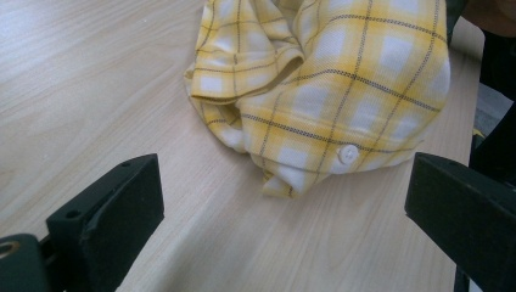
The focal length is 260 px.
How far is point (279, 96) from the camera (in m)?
0.124
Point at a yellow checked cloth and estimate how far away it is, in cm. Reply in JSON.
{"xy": [318, 74], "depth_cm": 11.9}
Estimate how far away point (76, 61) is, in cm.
17.6
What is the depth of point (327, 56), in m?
0.117
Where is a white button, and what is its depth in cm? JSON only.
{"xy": [348, 152], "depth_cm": 12.9}
